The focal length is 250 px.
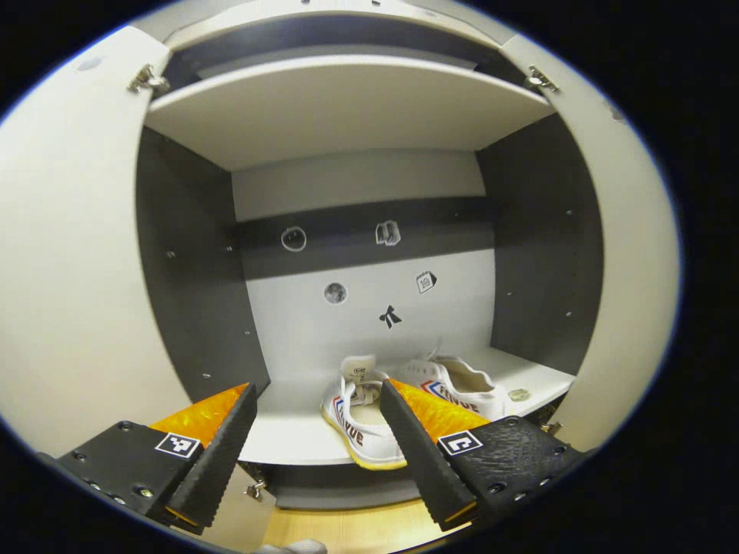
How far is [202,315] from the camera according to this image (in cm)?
22.7

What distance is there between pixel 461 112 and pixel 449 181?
0.604 feet

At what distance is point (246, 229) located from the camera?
382 millimetres

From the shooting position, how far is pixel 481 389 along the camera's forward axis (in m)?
0.232

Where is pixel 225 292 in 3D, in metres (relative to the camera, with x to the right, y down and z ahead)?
(-0.203, 0.025, 0.305)

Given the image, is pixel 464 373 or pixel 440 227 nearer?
pixel 464 373

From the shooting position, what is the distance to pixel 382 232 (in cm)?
42.1

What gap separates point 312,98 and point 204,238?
231 millimetres

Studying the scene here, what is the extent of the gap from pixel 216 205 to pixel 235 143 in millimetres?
110

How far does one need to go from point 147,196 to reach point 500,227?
0.515 m

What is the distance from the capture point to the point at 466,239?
0.447 metres

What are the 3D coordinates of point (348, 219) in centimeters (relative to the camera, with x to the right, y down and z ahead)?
(-3.4, -11.1, 40.8)

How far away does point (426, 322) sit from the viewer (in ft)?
1.510

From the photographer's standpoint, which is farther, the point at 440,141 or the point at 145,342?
the point at 440,141

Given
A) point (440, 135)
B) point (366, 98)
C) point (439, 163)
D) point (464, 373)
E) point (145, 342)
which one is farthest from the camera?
point (439, 163)

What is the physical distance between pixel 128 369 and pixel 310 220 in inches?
14.22

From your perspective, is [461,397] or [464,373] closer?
[461,397]

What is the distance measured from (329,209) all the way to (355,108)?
0.677ft

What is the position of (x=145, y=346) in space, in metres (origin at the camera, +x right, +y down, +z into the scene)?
(-0.156, 0.058, 0.114)

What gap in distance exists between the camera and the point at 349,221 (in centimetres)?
40.9

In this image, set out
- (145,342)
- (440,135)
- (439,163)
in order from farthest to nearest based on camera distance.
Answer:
(439,163) → (440,135) → (145,342)

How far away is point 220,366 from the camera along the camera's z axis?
24.5 cm

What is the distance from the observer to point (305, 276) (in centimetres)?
41.1
